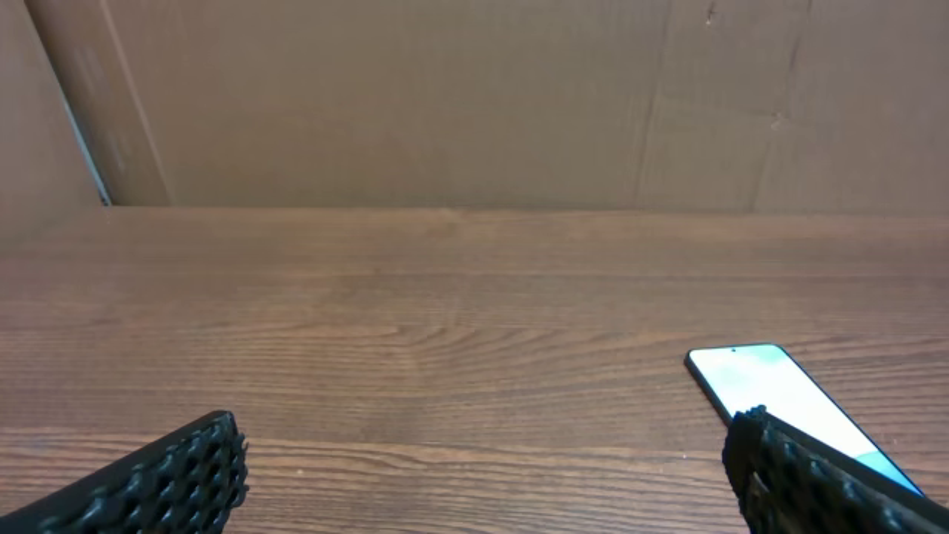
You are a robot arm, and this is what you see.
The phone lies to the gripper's right.
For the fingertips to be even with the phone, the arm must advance 19.7 cm.
